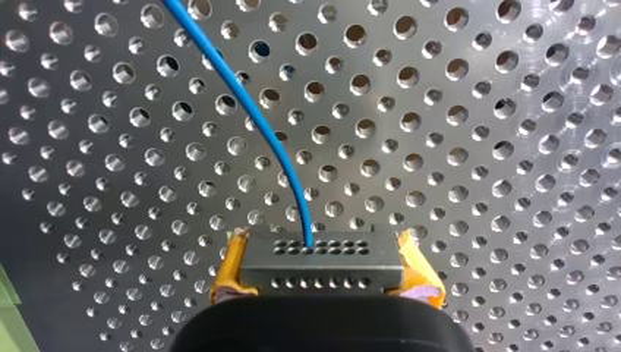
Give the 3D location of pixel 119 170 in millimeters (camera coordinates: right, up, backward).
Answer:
(-93, 8, -214)

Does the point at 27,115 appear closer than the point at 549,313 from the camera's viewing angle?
Yes

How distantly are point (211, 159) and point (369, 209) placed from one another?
8.1cm

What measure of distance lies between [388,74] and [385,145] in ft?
0.114

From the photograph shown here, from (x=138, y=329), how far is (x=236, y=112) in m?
0.154

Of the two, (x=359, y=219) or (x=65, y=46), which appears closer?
(x=65, y=46)

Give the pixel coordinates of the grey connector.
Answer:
(322, 260)

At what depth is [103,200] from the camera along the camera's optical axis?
222 millimetres

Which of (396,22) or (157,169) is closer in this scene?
(396,22)

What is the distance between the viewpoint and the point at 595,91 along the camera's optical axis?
19.1cm

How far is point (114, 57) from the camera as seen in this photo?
0.616 ft

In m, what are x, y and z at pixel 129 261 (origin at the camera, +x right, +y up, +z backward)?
(-0.099, -0.040, -0.240)

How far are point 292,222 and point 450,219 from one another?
79mm

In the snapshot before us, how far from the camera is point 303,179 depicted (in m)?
0.212

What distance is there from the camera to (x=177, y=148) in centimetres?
20.7

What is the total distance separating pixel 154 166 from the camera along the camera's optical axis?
21.2 centimetres

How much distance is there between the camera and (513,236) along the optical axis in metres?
0.224

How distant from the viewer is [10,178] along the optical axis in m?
0.218
